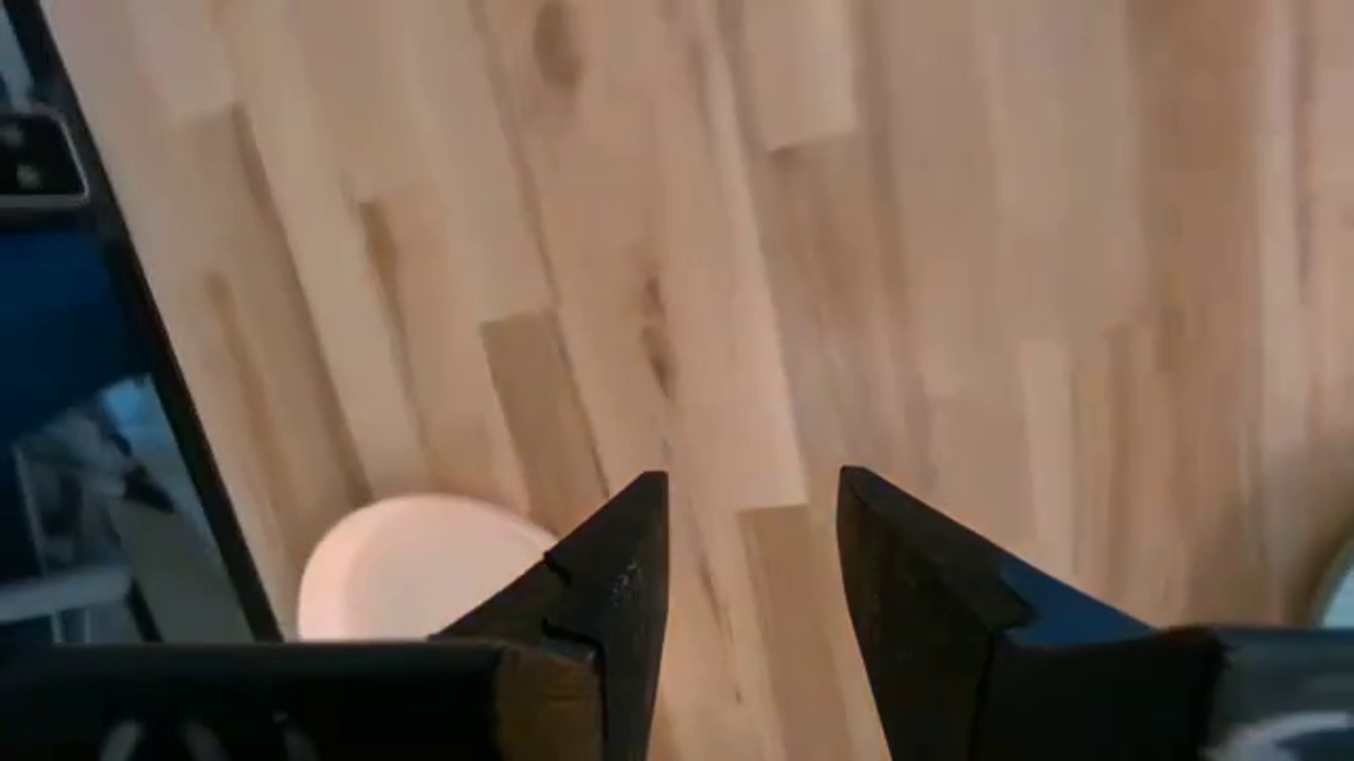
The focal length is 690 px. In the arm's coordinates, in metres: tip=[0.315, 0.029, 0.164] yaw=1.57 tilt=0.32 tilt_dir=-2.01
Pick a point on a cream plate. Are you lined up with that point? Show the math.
Cream plate: at (413, 561)
Where the gripper would land: (842, 334)
Error right in the image ≈ -0.209 m
Error up in the image ≈ -0.127 m
Image right, in the arm's axes = (cos(yaw), sin(yaw)) = (cos(1.57), sin(1.57)) = (0.001, 1.000)
Image up, in the arm's axes = (-sin(yaw), cos(yaw)) = (-1.000, 0.001)
Move = error right × image right + error up × image up = -0.209 × (0.001, 1.000) + (-0.127) × (-1.000, 0.001) = (0.127, -0.209) m
Target = tip + move = (0.315, 0.029) + (0.127, -0.209) = (0.442, -0.180) m
Distance to move = √(0.127² + (-0.209)²) = 0.245 m
Lined up (within 0.02 m)? 0.245 ≥ 0.02, so no
